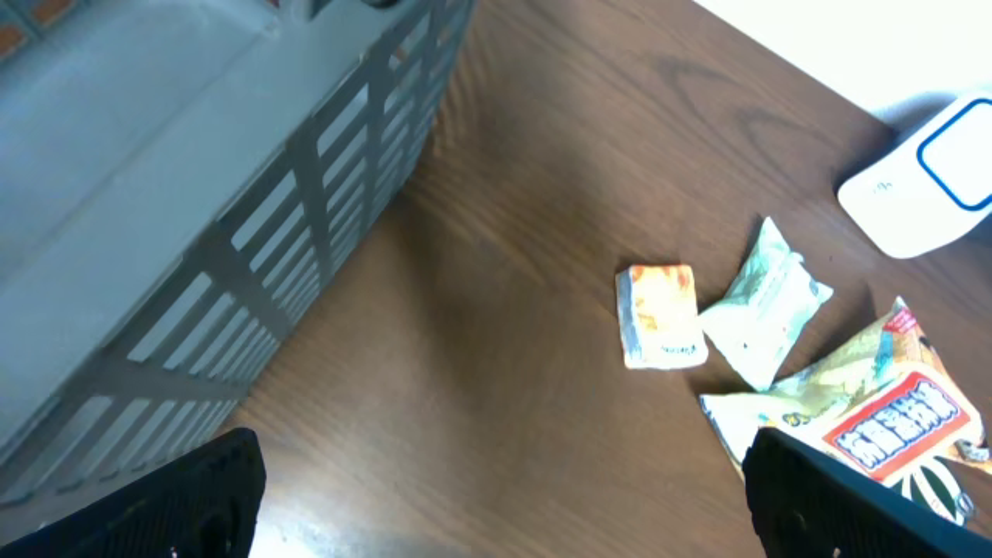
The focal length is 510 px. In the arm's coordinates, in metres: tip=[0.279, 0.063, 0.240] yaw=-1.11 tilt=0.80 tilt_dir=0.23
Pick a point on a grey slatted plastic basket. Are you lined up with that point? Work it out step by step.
Grey slatted plastic basket: at (335, 185)
Spot straight below the gripper: (405, 448)
Gap right in the image ≈ -0.043 m
Gap up in the image ≈ 0.091 m
Image right, in the arm's axes = (cos(yaw), sin(yaw)) = (cos(-1.11), sin(-1.11)) = (0.445, -0.896)
Image up, in the arm's axes = (-sin(yaw), cos(yaw)) = (0.896, 0.445)
Move = gap right × image right + gap up × image up = -0.043 × (0.445, -0.896) + 0.091 × (0.896, 0.445) = (0.062, 0.079) m
New position = tip + move = (0.279, 0.063) + (0.062, 0.079) = (0.341, 0.142) m
Distance to move = √(0.062² + 0.079²) = 0.100 m
Lined up (within 0.02 m)? 0.100 ≥ 0.02, so no
